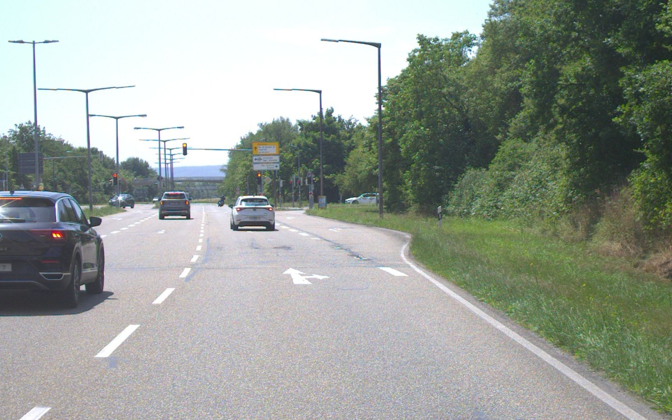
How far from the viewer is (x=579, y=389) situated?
10221 mm

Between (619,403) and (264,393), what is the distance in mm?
2627

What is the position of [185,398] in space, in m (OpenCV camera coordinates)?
(-1.11, 1.37, 9.89)

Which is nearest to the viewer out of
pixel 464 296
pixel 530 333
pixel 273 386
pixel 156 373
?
pixel 273 386

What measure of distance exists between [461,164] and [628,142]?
33.9m

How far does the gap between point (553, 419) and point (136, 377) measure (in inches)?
147

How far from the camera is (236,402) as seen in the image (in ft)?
31.6

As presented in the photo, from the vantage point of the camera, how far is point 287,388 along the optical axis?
10327mm

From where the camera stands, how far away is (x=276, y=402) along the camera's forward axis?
31.6 ft

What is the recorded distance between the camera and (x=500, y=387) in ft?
34.0

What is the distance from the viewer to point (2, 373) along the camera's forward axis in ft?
37.4

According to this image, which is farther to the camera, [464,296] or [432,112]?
[432,112]

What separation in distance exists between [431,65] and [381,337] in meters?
64.3

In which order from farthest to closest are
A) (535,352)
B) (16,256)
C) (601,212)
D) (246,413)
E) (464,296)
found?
(601,212) → (464,296) → (16,256) → (535,352) → (246,413)

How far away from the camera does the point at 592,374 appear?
1102cm

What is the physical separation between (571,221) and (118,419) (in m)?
36.8

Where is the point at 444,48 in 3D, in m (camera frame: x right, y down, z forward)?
(6.38, -9.42, 79.17)

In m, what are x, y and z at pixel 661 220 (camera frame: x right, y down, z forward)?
(7.20, 0.22, 29.76)

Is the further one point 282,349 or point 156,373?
point 282,349

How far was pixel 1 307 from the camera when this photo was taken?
1757cm

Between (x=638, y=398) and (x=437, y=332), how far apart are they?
191 inches

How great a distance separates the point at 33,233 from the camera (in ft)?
53.9

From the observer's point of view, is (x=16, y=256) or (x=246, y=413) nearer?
(x=246, y=413)
